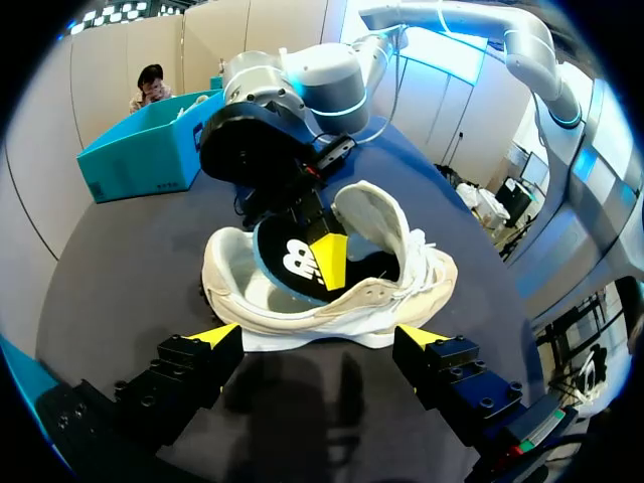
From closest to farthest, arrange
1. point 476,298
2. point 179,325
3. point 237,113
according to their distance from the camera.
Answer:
point 237,113 → point 179,325 → point 476,298

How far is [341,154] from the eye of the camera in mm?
158

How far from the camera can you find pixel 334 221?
0.159 metres

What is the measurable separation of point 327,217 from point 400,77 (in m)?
2.184

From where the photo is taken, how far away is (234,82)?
0.189 metres

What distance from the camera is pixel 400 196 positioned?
0.413 meters

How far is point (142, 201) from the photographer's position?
1.018ft

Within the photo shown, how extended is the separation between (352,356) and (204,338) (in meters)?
0.169

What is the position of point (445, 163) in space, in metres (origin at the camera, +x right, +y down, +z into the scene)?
(1.487, -0.986, 2.067)

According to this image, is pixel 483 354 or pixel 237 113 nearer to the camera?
pixel 237 113

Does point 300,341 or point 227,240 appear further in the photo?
point 300,341

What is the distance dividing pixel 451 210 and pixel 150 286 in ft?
1.905

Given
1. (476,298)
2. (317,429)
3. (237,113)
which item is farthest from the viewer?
(476,298)

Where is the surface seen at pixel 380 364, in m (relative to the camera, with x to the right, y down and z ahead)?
(0.067, 0.129, 0.200)

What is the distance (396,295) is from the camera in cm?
15.4

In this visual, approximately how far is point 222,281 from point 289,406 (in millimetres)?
140

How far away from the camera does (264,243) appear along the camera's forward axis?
128 mm

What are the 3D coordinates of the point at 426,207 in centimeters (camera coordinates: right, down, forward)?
(22.3, -8.2, 40.3)

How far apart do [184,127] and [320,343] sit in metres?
0.404

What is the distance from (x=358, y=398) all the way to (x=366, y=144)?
2.046ft

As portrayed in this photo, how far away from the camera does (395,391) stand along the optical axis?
7.09 inches

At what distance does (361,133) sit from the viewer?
640 mm

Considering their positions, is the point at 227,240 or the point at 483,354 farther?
the point at 483,354
